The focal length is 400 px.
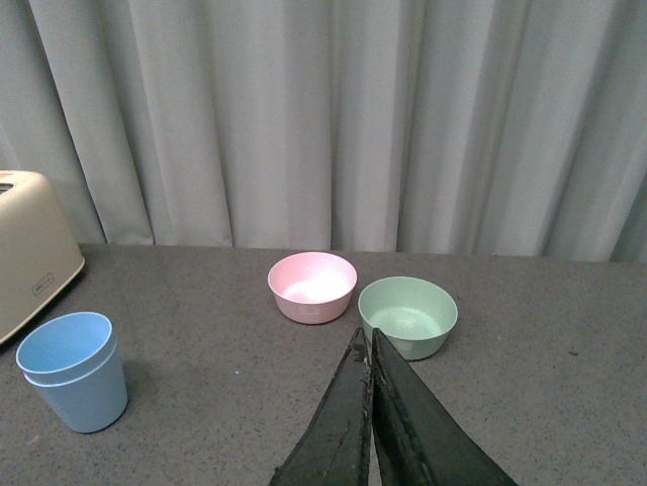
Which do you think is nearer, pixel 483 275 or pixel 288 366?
pixel 288 366

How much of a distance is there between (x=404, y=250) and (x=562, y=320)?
0.899 feet

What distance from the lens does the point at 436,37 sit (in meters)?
0.553

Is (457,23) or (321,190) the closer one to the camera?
(457,23)

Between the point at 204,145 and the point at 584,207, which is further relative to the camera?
the point at 584,207

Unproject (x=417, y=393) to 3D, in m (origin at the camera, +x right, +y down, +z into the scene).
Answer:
(0.018, 0.027, 0.076)

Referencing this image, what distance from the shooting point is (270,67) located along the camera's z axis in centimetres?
53.9

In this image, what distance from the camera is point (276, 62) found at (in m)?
0.534

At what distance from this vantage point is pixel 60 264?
0.572m

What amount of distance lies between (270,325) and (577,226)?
0.545 metres

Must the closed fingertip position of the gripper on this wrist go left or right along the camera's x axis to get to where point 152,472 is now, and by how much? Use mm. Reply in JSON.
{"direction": "left", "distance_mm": 162}

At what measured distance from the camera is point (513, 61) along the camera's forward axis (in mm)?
570

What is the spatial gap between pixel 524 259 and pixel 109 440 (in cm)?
63.2

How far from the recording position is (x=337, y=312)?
1.719 ft

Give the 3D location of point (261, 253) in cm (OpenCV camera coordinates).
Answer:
(-10.7, 1.0, 68.6)

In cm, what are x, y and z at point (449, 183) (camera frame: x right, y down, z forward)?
(19.9, -10.2, 64.1)

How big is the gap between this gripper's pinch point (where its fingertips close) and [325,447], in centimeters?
3.9

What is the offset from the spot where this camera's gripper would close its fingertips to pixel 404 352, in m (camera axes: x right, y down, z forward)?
(0.083, 0.096, 0.355)

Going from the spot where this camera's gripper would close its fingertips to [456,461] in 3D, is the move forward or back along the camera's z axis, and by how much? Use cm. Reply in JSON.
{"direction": "back", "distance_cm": 4.0}

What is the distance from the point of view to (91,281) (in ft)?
2.019

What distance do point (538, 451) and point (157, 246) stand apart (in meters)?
0.628

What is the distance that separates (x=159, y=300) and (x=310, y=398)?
0.282 meters

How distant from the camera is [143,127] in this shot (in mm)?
608

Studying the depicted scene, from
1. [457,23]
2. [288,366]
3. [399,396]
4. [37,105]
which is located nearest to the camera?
[399,396]

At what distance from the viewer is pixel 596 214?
0.654 metres

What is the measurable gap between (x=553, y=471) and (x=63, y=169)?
75.0 centimetres

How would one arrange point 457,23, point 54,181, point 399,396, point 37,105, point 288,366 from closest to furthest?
point 399,396, point 288,366, point 457,23, point 37,105, point 54,181
